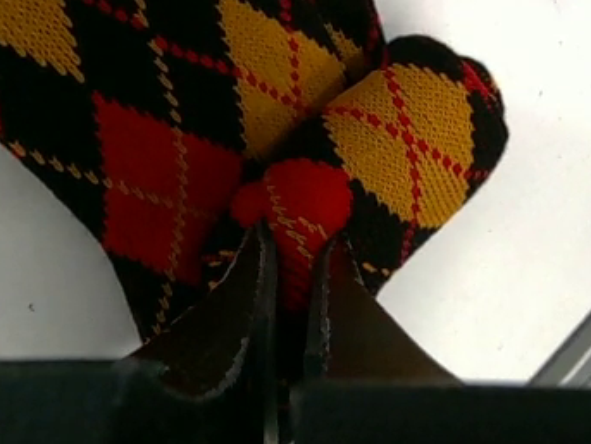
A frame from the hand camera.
### I'm wondering how far the point at (x=438, y=257) is from the argyle sock seen at (x=131, y=4). Answer in a sentence.
Going straight from the argyle sock seen at (x=131, y=4) to the point at (x=438, y=257) covers 13.2 centimeters.

### I'm wondering how far the point at (x=562, y=209) is from the point at (x=414, y=28). Answer in a sentence.
Going straight from the point at (x=414, y=28) to the point at (x=562, y=209) covers 10.8 centimeters.

### I'm wondering how far the point at (x=297, y=97) is from the point at (x=71, y=174). Answer in a sentence.
Going straight from the point at (x=71, y=174) to the point at (x=297, y=97) covers 5.1 centimeters.

